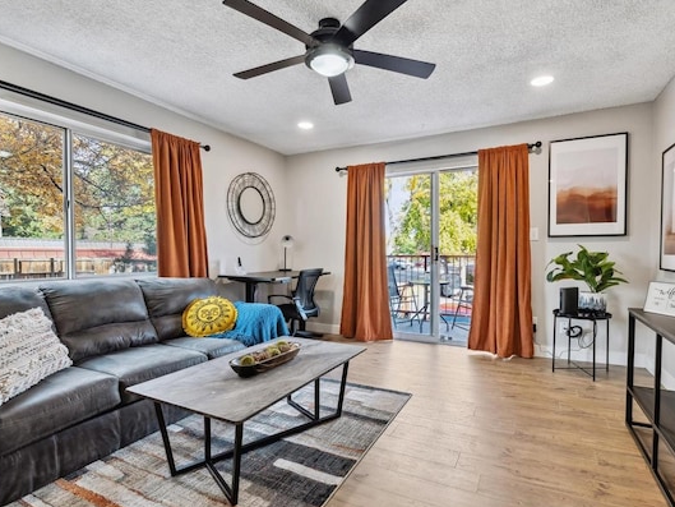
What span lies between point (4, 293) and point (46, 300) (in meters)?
0.22

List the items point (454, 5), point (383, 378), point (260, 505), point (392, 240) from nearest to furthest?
point (260, 505) < point (454, 5) < point (383, 378) < point (392, 240)

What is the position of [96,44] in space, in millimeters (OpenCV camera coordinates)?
(-1608, -1401, 2422)

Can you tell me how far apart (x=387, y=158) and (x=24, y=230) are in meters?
3.60

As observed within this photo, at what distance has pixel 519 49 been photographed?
92.9 inches

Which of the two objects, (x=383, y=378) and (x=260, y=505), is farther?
(x=383, y=378)

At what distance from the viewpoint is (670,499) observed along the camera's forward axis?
1522 millimetres

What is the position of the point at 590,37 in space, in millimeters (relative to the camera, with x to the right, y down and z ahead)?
(1619, -1378, 2209)

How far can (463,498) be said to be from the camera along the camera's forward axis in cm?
162

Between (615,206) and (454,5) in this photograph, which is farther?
(615,206)

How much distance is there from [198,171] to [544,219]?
3.64 m

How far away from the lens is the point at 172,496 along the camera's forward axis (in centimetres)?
166

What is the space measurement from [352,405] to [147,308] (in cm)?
180

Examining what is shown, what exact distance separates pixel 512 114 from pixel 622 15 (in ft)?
5.10

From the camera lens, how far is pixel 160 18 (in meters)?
2.14

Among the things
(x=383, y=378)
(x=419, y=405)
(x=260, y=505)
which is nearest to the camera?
(x=260, y=505)

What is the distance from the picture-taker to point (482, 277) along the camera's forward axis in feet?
12.6

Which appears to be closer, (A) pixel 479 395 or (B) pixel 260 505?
(B) pixel 260 505

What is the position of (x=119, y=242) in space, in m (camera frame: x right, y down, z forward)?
(-1.96, -0.10, 3.27)

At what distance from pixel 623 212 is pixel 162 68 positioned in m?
4.24

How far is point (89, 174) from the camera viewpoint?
3053mm

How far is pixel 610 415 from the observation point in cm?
235

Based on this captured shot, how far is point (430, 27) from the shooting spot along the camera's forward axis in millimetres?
2151
